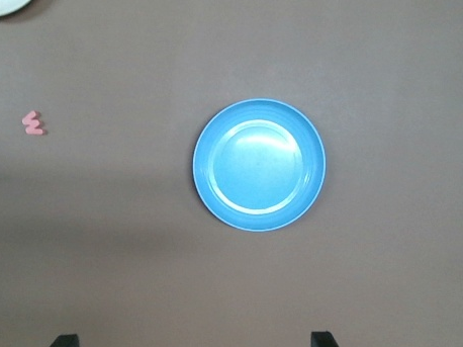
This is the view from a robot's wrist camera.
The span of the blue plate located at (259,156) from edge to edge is 20 centimeters.
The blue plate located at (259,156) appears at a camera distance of 60 centimeters.
